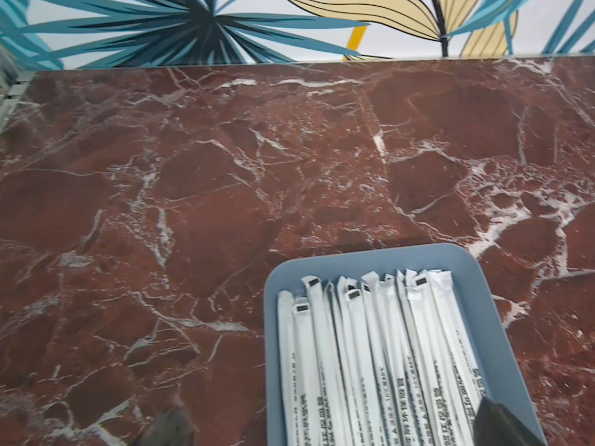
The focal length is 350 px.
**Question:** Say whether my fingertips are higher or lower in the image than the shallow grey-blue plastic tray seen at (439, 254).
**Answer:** The fingertips are lower in the image.

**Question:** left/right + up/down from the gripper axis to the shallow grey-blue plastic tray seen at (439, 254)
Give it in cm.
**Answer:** You'd move 9.8 centimetres to the right and 8.4 centimetres down.

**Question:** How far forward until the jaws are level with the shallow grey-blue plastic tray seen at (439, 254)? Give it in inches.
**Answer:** About 8.3 inches, forward only.

